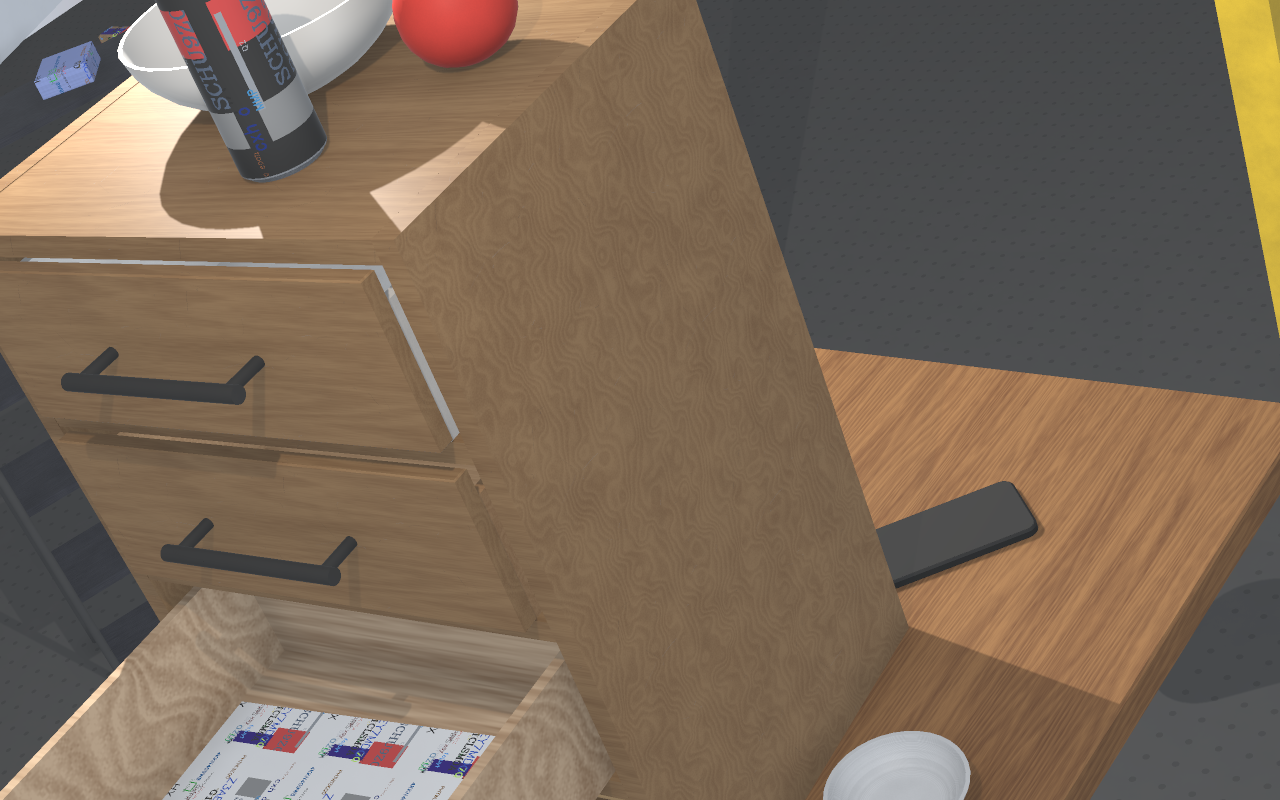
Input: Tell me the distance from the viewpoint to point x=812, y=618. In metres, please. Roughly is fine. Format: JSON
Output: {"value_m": 1.4}
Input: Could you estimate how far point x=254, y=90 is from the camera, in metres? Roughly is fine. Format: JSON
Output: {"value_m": 1.1}
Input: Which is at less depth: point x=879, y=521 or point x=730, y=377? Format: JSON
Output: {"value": "point x=730, y=377"}
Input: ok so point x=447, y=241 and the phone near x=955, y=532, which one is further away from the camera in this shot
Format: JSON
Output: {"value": "phone near x=955, y=532"}
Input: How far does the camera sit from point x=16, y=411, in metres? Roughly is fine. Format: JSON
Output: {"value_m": 4.1}
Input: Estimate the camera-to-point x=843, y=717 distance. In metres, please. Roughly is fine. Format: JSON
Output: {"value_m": 1.4}
